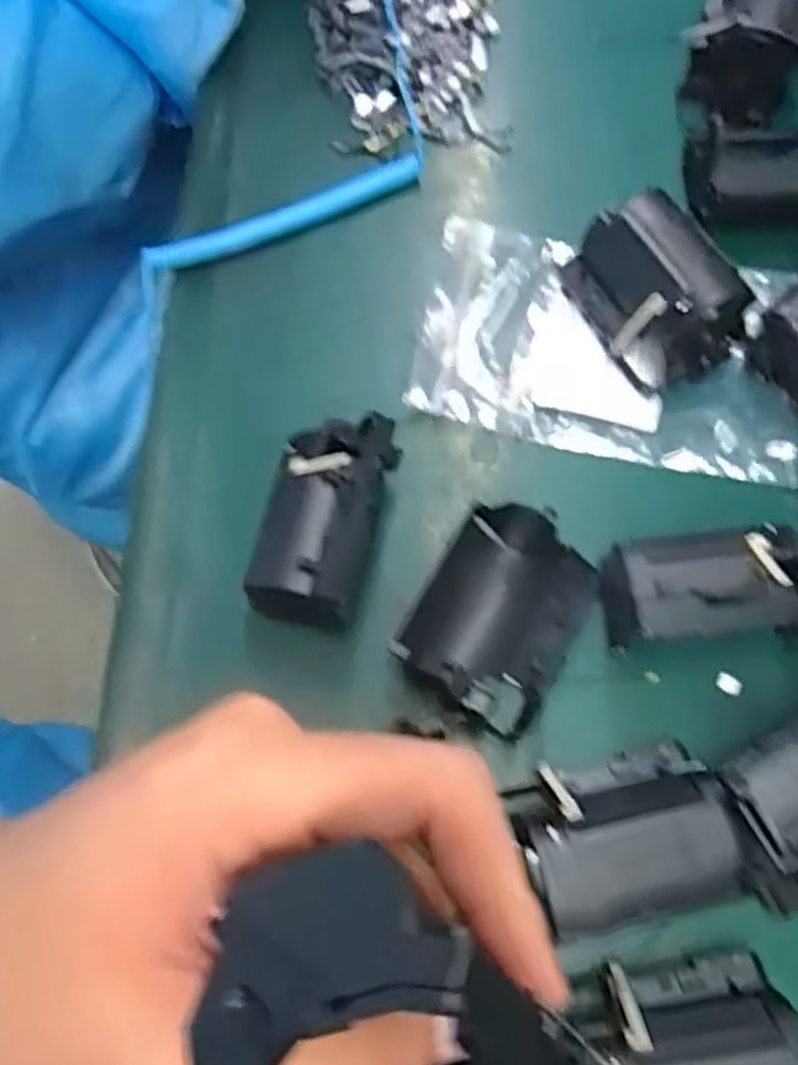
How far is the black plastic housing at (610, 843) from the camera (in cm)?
26.7
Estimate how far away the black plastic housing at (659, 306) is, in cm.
33.8
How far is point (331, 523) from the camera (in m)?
0.279
